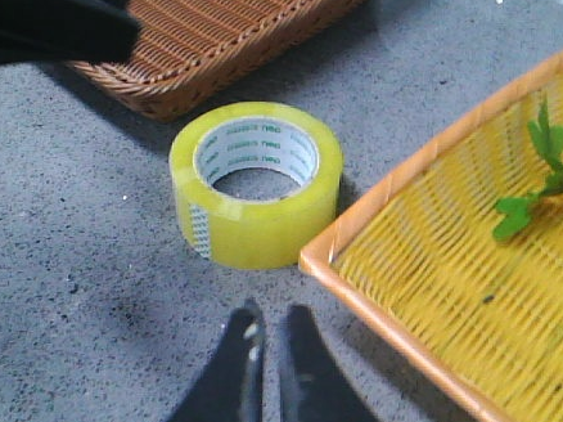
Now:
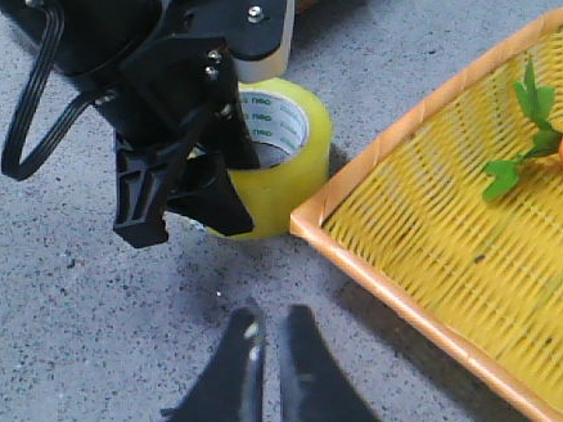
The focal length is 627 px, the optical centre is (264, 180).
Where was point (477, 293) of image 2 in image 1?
[486, 336]
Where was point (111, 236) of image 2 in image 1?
[115, 261]
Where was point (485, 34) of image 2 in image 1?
[496, 65]
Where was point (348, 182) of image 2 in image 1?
[359, 218]
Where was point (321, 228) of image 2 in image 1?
[331, 266]
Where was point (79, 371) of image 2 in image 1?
[79, 402]
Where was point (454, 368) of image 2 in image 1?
[461, 413]
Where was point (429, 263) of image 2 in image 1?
[438, 302]
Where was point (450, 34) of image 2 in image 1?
[462, 64]
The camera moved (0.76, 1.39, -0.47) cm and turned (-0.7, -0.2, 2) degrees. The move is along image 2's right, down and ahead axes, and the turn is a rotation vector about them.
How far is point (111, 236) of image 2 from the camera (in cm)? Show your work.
Same point in image 1: (115, 261)
Lens distortion: small
Corrected for the turn = (115, 261) rotated by (0.7, 0.2, -2) degrees = (120, 258)
Shift in y = 258 - 236 = 22 px
Pixels from centre = 258 - 180 = 78 px
Depth = (focal length * move down - pixels from centre * move ahead) / shift = (627 * 1.39 - 78 * (-0.47)) / 22 = (871.53 - (-36.66)) / 22 = 908.19 / 22 = 41.3 cm
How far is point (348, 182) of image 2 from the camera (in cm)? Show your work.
Same point in image 1: (359, 218)
Lens distortion: small
Corrected for the turn = (359, 218) rotated by (0.7, 0.2, -2) degrees = (362, 207)
Shift in y = 207 - 182 = 25 px
Pixels from centre = 207 - 180 = 27 px
Depth = (focal length * move down - pixels from centre * move ahead) / shift = (627 * 1.39 - 27 * (-0.47)) / 25 = (871.53 - (-12.69)) / 25 = 884.22 / 25 = 35.4 cm
